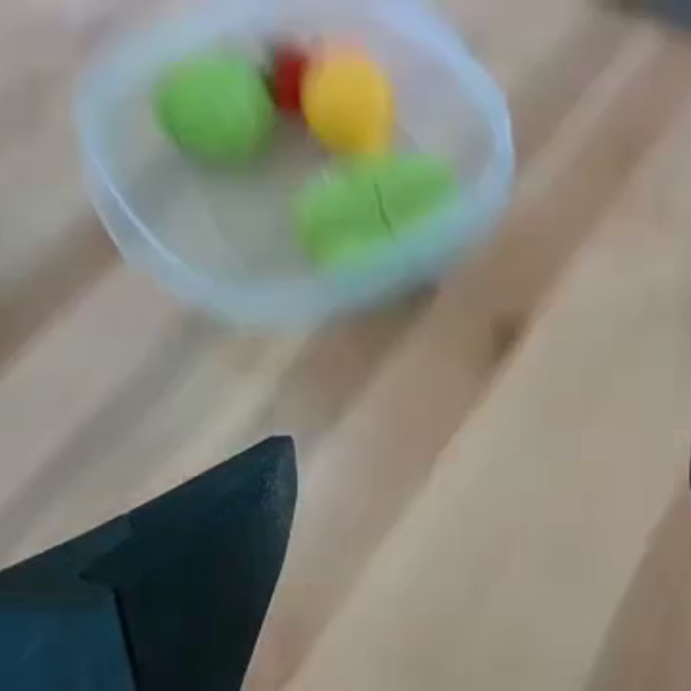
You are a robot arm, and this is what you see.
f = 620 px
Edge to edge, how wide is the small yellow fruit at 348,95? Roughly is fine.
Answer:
38 millimetres
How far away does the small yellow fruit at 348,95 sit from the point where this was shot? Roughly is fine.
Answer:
261 millimetres
